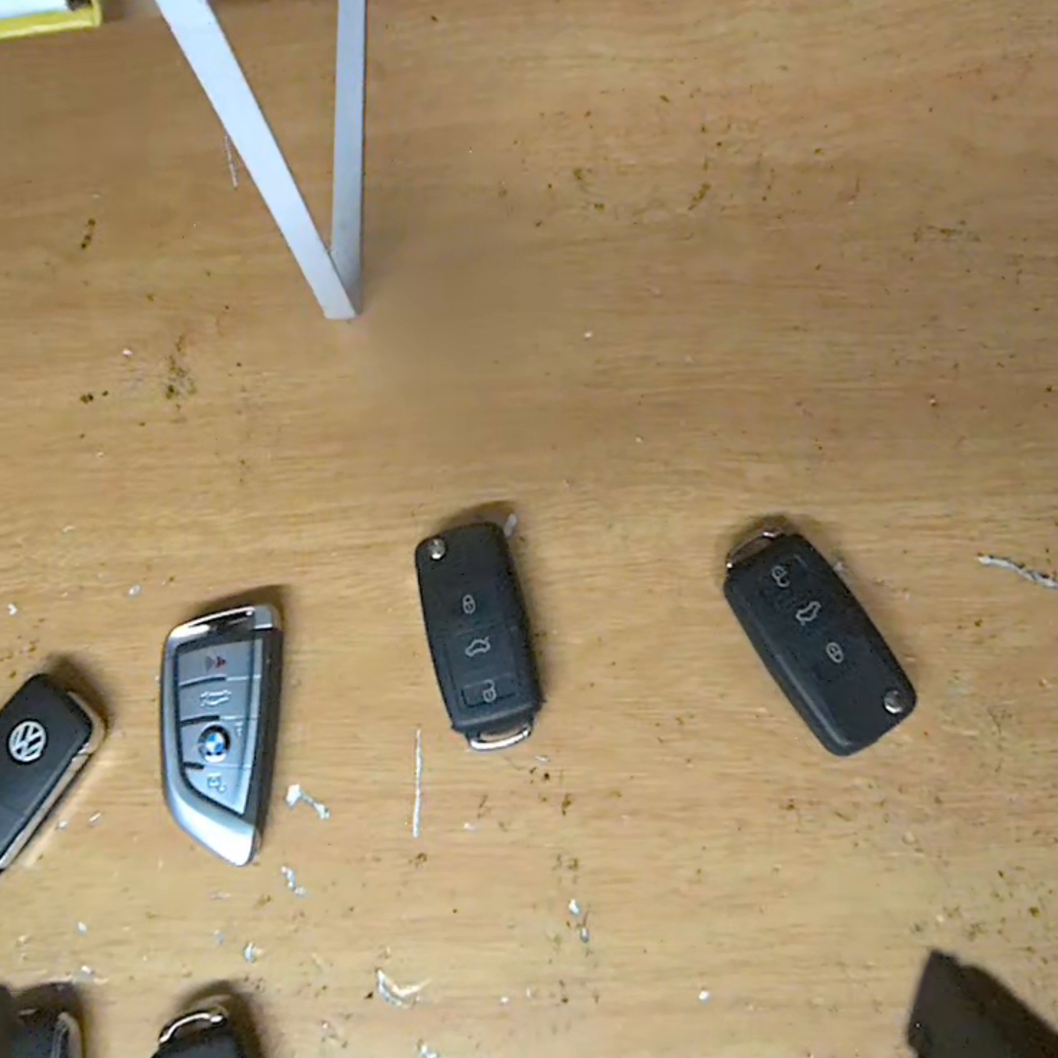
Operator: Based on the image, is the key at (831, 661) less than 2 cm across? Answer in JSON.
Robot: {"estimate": false}
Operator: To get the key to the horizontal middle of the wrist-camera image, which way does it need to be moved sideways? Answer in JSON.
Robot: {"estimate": "left"}
